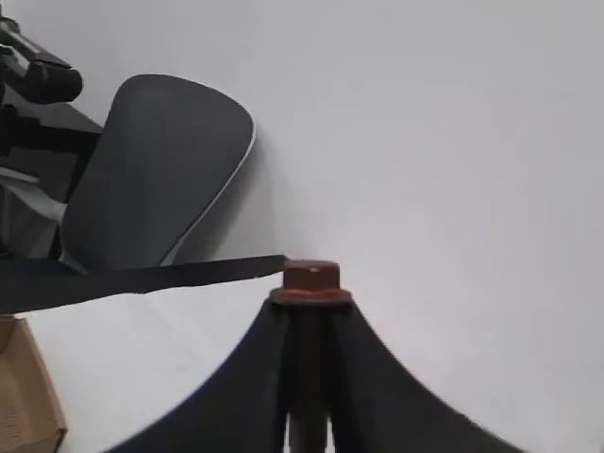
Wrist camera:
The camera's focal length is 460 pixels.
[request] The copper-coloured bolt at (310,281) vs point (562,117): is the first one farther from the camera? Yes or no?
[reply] no
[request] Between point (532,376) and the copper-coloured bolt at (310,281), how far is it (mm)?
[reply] 707 millimeters
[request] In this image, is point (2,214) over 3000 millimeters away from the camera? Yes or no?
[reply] no
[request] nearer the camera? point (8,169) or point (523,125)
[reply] point (523,125)
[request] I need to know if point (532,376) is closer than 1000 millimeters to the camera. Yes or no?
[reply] yes
